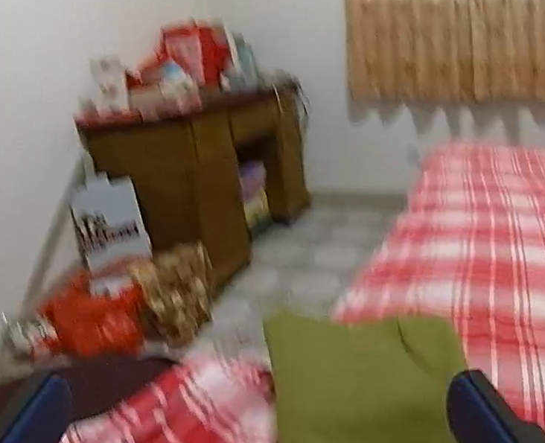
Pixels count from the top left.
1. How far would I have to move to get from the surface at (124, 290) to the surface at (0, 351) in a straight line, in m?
roughly 0.59 metres
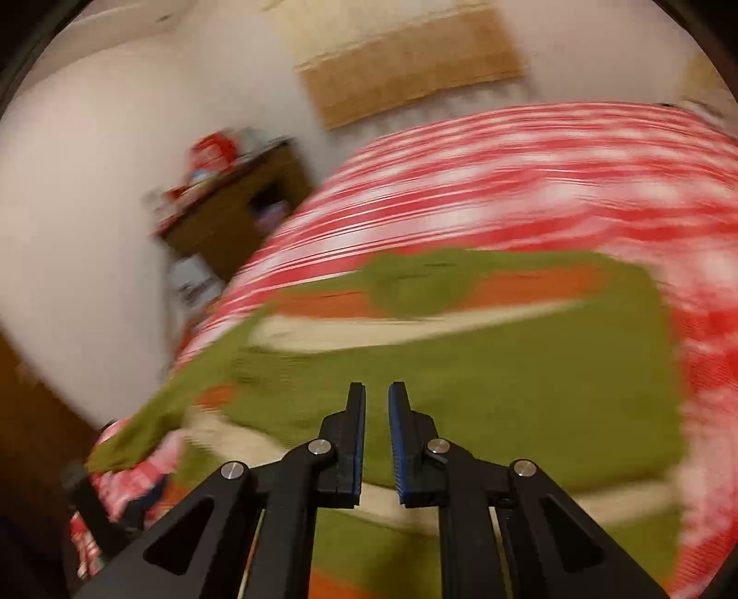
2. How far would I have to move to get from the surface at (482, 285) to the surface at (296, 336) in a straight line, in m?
roughly 0.19 metres
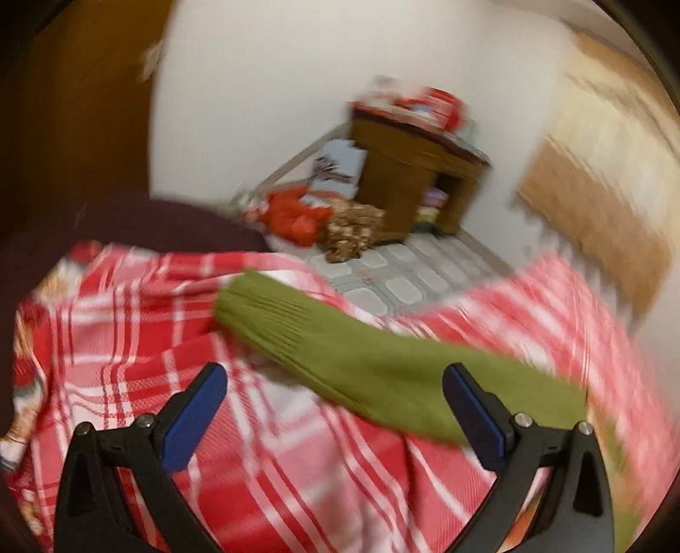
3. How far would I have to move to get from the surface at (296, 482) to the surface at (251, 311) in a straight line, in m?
roughly 0.11 metres
